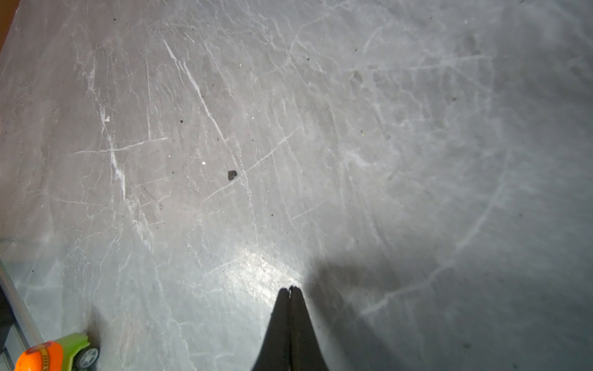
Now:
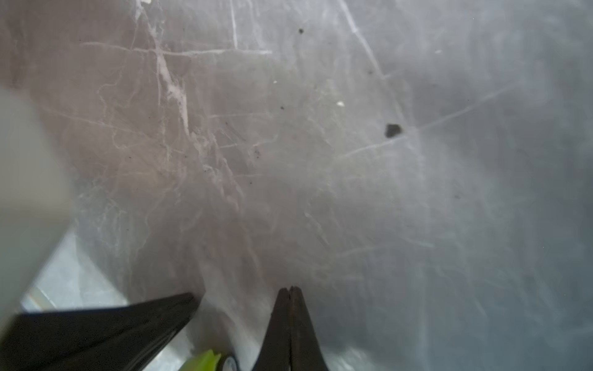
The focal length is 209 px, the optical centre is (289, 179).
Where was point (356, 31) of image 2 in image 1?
[209, 115]
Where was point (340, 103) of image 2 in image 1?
[203, 162]
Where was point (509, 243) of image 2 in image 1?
[307, 245]
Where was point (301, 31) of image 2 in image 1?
[182, 121]
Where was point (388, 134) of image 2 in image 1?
[230, 178]
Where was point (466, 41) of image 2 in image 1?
[266, 108]
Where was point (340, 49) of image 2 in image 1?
[201, 128]
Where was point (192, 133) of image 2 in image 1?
[127, 199]
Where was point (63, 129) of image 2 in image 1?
[62, 210]
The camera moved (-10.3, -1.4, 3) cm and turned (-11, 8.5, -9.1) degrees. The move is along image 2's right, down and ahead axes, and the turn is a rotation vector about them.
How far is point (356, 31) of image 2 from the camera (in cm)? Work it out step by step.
Same point in image 1: (209, 115)
Lens distortion: small, but non-square pixels can throw off triangulation
Estimated depth ~ 10.2 cm
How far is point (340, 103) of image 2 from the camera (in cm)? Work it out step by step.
Same point in image 1: (203, 162)
Lens distortion: small
Without the rotation = (203, 162) rotated by (11, -8.5, 9.1) degrees = (167, 100)
Disparity in x = 167 - 340 = -173 px
Pixels from centre = 167 - 289 = -122 px
Depth = (focal length * move right - pixels from centre * move ahead) / disparity = (209 * (-10.3) - (-122) * 3) / (-173) = (-2152.7 - (-366)) / (-173) = -1786.7 / (-173) = 10.3 cm
